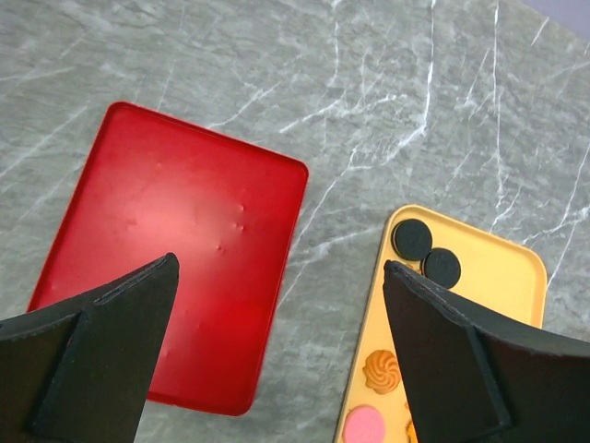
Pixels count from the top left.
The distance from the camera to the red lid seen at (x=216, y=286) is 33.9 centimetres.
The surface at (x=552, y=42) has a depth from the camera of 51.6 centimetres.
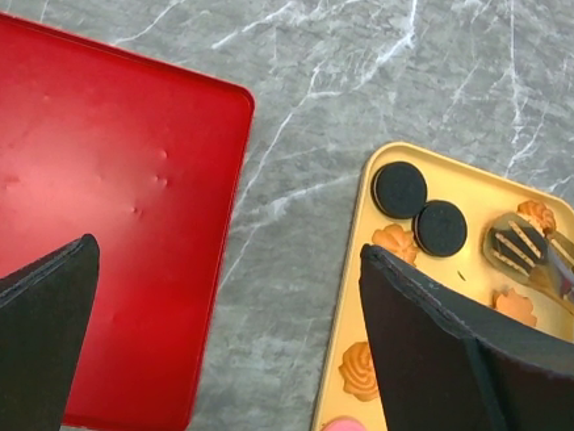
The distance from the camera to the flat red tray seen at (x=67, y=216) is 33.2 centimetres.
The yellow tray seen at (x=473, y=180) has a depth from the camera of 45.0 centimetres.
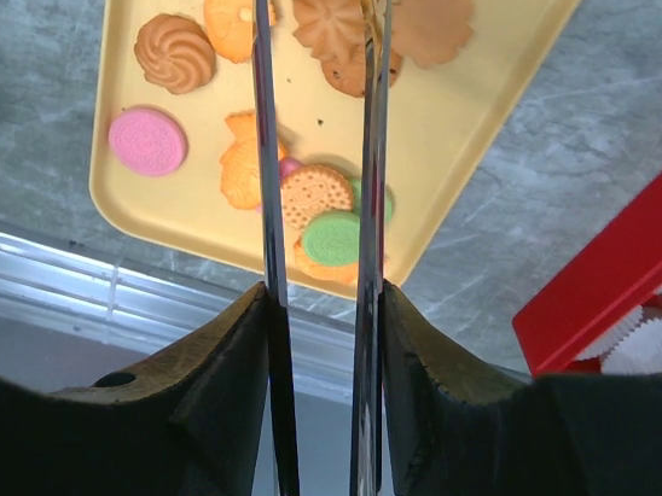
The distance from the camera to the orange flower cookie seen at (x=327, y=15) is 23.3 centimetres.
The surface at (x=593, y=4) has a depth from the camera of 24.2 centimetres.
